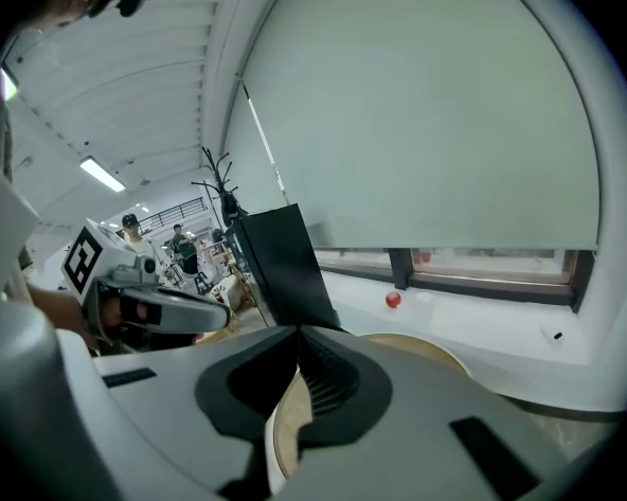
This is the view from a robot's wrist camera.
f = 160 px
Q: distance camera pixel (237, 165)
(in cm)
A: About 200.7 centimeters.
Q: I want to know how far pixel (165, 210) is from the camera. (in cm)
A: I'd estimate 433.0 centimeters.
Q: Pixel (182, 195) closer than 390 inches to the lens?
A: yes
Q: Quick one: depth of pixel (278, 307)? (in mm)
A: Estimated at 848 millimeters.
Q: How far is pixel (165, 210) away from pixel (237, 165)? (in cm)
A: approx 478.0 centimeters
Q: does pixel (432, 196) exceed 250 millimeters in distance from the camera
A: yes
